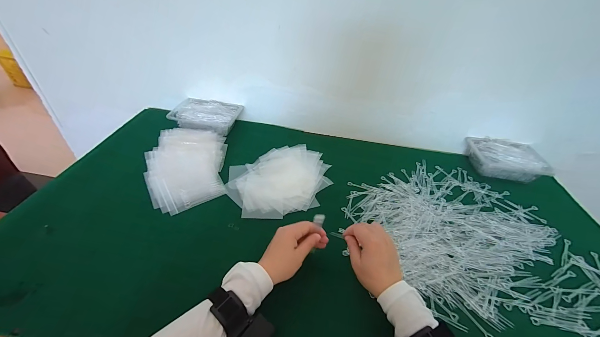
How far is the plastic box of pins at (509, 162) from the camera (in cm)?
70.2
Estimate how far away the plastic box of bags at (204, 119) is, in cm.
73.6
